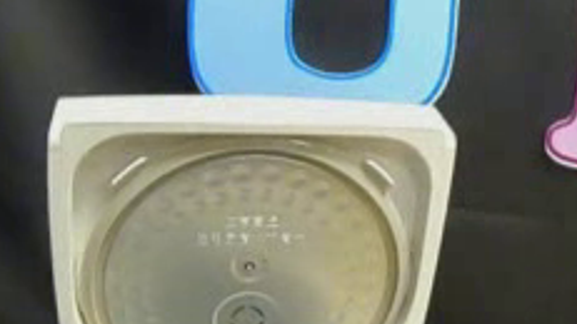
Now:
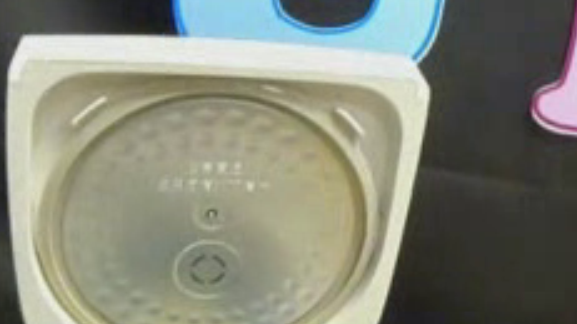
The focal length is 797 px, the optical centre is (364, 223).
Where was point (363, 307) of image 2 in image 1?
out of view
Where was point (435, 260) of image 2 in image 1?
[460, 297]
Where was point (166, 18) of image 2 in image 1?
[184, 69]
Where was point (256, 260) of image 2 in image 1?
[292, 309]
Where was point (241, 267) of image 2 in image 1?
[278, 316]
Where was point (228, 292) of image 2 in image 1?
out of view
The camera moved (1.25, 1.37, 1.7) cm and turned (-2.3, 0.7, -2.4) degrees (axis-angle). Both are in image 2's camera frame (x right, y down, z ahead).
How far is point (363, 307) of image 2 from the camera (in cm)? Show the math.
Match in image 1: out of view, so can't triangulate
Depth ≈ 50.8 cm
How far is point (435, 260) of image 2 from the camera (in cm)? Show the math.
Match in image 1: (460, 297)
Lens distortion: too large to triangulate
Depth ≈ 83.7 cm
